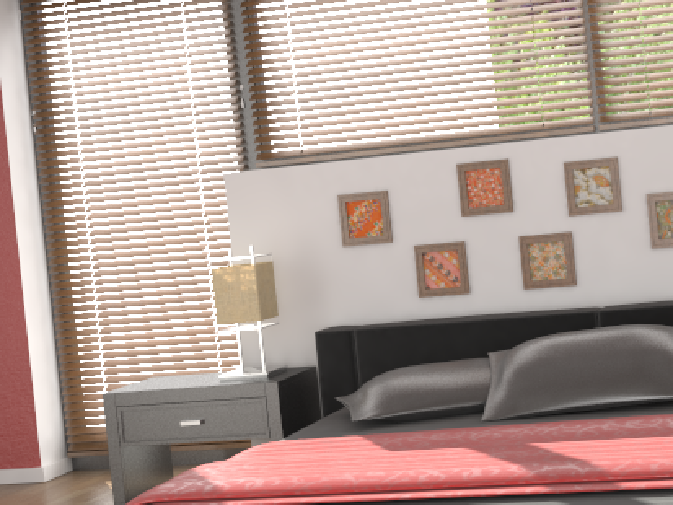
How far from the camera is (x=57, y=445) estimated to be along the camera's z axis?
6.36 m

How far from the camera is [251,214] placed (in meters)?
5.72

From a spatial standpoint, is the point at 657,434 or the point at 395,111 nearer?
the point at 657,434

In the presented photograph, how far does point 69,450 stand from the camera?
6370 mm

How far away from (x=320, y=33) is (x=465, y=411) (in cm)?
193

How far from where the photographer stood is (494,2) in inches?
222

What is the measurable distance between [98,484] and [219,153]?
4.69 feet

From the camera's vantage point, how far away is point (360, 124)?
5.90 metres

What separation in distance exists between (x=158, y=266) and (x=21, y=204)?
25.0 inches

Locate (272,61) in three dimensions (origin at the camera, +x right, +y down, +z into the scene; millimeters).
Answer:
(-257, -784, 5943)

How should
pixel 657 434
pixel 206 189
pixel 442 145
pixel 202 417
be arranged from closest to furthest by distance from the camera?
pixel 657 434
pixel 202 417
pixel 442 145
pixel 206 189

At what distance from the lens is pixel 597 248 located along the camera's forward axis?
5.27 m

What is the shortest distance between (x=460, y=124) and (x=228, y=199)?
3.15 ft

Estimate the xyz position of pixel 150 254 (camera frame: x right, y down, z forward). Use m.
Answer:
(-0.77, 0.01, 6.17)

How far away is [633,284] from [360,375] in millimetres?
1065

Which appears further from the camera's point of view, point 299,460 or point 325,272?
point 325,272

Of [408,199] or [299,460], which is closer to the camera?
[299,460]

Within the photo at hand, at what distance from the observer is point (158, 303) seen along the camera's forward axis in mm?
6182

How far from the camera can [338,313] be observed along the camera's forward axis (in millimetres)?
5628

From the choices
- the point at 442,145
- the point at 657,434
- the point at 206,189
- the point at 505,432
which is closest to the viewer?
the point at 657,434

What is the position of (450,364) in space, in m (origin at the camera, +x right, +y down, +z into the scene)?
(0.39, 0.38, 4.90)

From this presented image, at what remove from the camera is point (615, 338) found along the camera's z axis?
458 centimetres

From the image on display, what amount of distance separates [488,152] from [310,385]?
112cm
